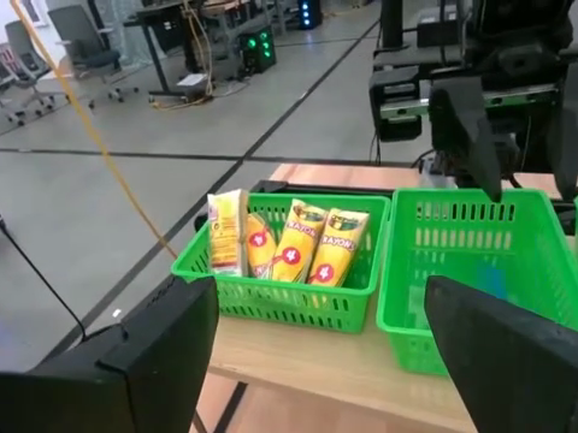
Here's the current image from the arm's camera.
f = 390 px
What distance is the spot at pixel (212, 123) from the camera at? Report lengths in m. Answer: 3.592m
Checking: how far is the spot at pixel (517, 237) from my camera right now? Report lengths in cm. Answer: 31.1cm
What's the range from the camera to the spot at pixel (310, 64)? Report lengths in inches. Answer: 181.3in
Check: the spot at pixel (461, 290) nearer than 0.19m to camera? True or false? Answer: true
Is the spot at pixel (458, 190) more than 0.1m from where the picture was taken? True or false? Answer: true
